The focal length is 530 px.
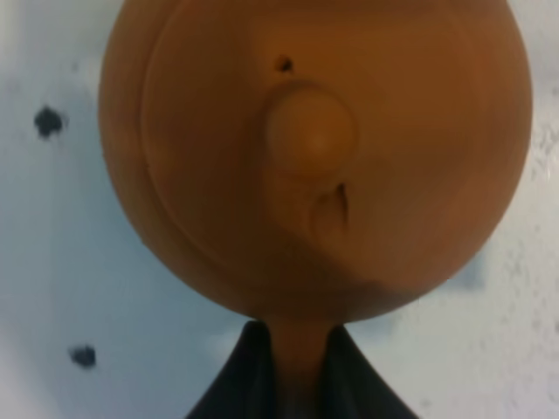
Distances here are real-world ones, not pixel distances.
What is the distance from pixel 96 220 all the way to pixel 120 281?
0.069 ft

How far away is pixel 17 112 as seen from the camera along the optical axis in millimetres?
163

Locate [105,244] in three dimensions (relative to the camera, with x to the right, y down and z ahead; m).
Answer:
(-0.057, 0.010, 0.170)

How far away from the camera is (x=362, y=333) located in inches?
6.69

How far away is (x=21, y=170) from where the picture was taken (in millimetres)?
166

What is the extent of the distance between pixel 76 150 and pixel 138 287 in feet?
0.155

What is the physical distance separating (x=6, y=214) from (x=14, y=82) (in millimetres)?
41

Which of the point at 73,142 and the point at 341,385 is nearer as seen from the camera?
the point at 341,385

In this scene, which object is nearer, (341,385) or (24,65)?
(341,385)

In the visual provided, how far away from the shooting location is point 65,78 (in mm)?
159

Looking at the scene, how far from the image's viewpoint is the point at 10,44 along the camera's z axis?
15.8 centimetres

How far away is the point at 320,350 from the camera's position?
0.103 m

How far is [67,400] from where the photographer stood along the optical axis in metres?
0.184

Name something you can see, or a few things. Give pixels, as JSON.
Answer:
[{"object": "brown teapot", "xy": [314, 148]}]

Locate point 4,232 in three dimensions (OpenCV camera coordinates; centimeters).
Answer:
(-8.9, 0.6, 17.0)

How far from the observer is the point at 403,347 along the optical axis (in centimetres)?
17.0

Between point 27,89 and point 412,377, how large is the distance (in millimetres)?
150
